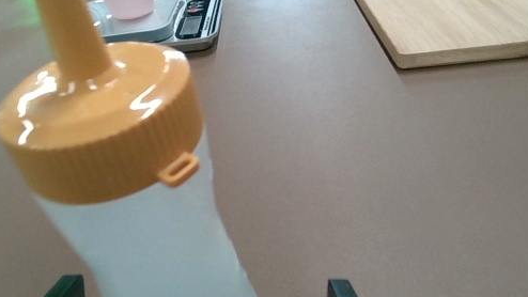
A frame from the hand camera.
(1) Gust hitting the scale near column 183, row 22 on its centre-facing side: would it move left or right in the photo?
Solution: Left.
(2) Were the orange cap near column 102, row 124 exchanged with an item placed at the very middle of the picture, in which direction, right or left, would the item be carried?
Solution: Left.
